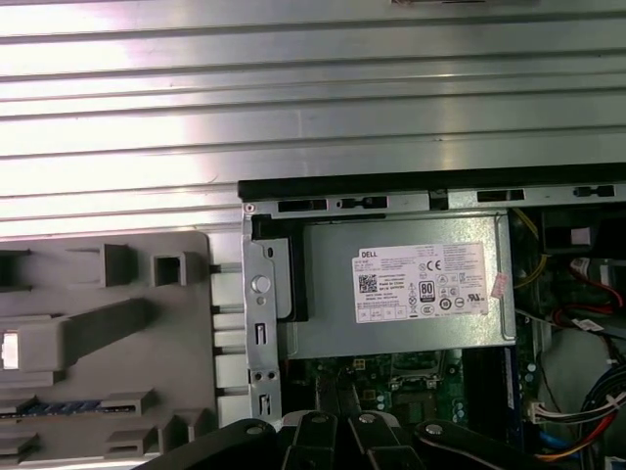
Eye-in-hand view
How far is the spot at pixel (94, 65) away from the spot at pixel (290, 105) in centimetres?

That's roughly 20.1 centimetres.

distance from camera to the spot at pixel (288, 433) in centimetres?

Maybe 10.5 centimetres.

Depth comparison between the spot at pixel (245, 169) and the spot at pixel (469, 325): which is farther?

The spot at pixel (245, 169) is the more distant one.

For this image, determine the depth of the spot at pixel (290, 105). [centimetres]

38.7 centimetres, roughly.

